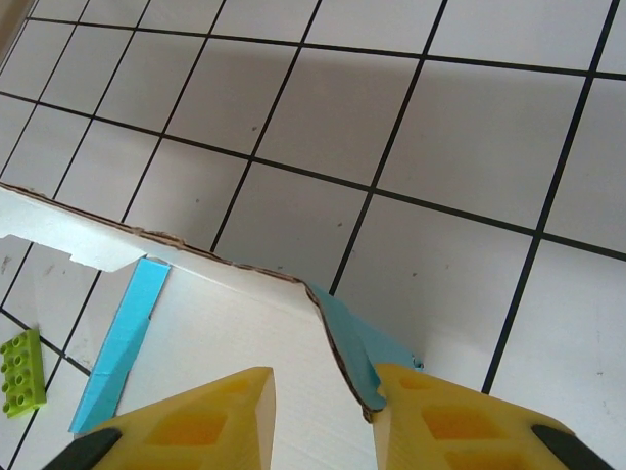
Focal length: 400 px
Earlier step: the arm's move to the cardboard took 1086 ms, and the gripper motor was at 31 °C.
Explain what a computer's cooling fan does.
It moves air through the computer to carry heat away from its parts.

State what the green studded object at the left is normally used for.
It is a toy building brick used for snapping together with others to build things.

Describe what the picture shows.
A gripper with two yellow fingers is over a piece of white cardboard with blue tape on it, lying on a white surface with a grid of black lines, with a green toy brick at the left.

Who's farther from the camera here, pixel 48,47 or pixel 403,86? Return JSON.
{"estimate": "pixel 48,47"}

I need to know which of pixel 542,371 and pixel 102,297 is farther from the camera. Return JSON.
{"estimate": "pixel 102,297"}

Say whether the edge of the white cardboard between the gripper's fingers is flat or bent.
Bent

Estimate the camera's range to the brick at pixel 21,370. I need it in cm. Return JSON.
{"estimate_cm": 32.6}

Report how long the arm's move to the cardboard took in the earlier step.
The arm's move to the cardboard took 1086 ms.

